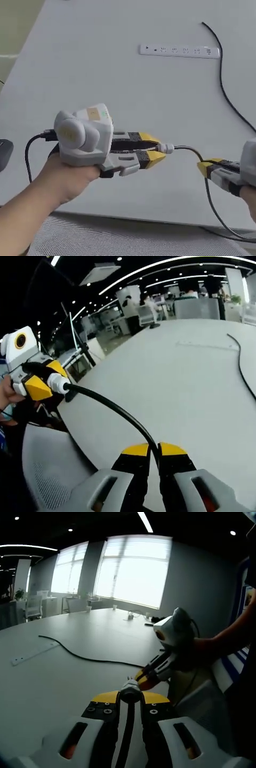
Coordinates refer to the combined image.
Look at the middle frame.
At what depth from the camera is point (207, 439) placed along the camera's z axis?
15.9cm

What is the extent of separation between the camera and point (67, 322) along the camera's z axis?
1.866 feet

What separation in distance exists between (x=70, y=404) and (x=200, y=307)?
48.69 inches

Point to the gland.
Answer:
[58, 384]

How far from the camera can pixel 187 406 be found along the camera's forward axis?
23.8cm

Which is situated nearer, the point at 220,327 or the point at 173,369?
the point at 173,369

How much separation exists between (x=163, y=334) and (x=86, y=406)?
0.629 meters

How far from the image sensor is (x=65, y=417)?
430 millimetres

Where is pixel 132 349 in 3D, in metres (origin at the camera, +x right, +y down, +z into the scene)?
(0.022, -0.210, 0.660)

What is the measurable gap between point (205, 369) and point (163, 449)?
12.67 inches

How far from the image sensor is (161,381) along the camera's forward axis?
1.130 feet

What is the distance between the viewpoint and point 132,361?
530 millimetres

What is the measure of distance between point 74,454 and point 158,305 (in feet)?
12.507

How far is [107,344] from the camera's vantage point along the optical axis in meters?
4.019

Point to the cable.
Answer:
(116, 408)

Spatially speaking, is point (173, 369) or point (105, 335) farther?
point (105, 335)

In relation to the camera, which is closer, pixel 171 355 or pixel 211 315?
pixel 171 355

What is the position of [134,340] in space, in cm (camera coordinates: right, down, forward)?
(4.3, -31.5, 77.9)

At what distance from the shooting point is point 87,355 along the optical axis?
31.15 inches
